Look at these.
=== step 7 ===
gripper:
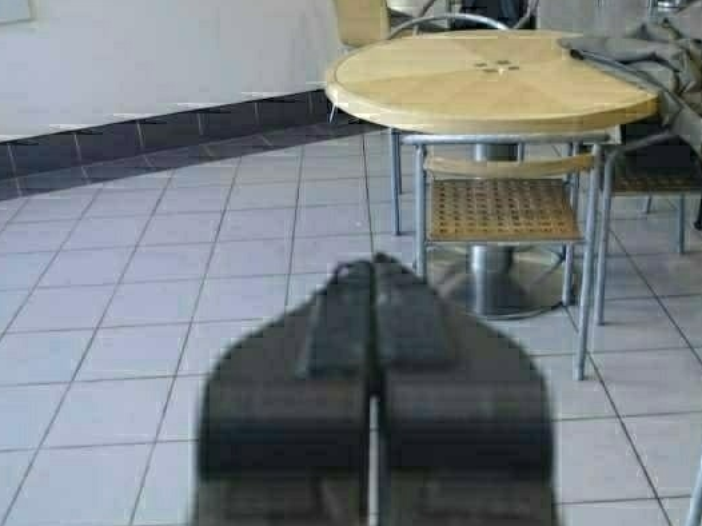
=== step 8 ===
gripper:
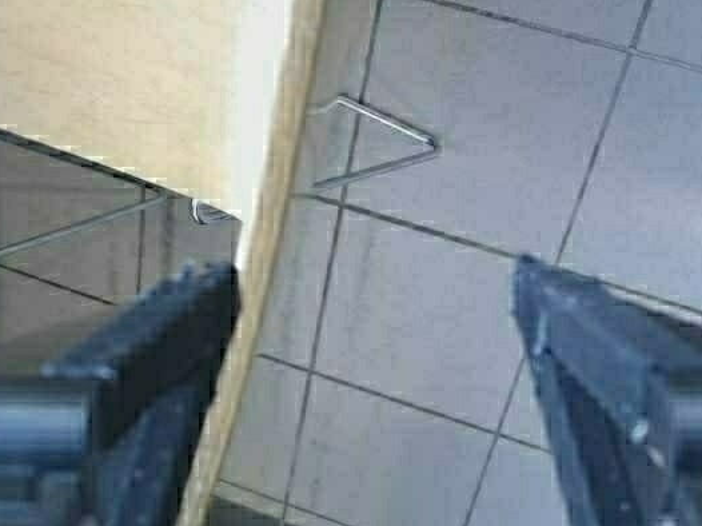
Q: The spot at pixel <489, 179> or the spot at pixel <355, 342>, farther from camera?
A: The spot at pixel <355, 342>.
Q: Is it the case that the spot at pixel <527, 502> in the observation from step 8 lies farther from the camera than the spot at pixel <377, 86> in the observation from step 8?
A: Yes.
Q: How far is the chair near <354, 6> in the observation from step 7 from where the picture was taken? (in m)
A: 3.5 m.
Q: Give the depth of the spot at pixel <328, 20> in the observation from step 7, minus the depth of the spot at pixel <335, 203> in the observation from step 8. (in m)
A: 2.6 m.
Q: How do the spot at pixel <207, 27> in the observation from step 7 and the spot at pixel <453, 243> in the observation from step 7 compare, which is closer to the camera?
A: The spot at pixel <453, 243> in the observation from step 7.
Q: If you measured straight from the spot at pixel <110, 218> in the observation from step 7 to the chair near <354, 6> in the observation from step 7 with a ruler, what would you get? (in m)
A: 1.3 m.
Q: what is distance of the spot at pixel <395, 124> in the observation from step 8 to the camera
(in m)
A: 1.0 m.
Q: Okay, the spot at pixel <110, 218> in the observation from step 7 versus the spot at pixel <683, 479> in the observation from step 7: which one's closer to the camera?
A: The spot at pixel <683, 479> in the observation from step 7.
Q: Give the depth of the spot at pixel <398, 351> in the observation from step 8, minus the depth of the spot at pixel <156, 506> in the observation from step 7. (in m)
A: -0.7 m.
